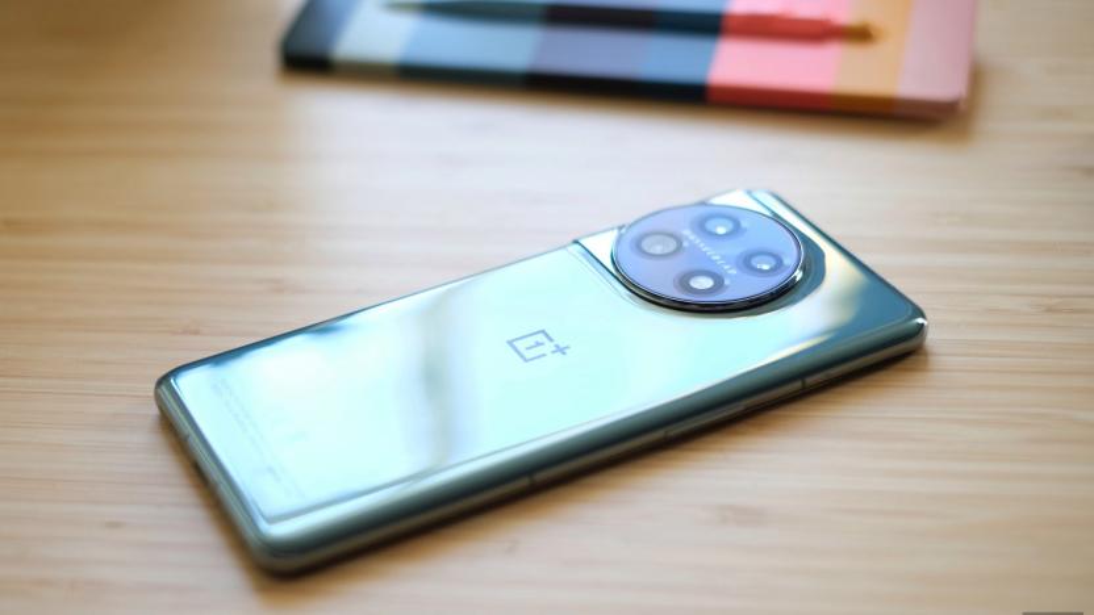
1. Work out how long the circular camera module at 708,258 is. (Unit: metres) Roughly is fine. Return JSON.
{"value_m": 0.04}
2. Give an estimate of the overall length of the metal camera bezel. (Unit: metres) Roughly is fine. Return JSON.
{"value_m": 0.04}
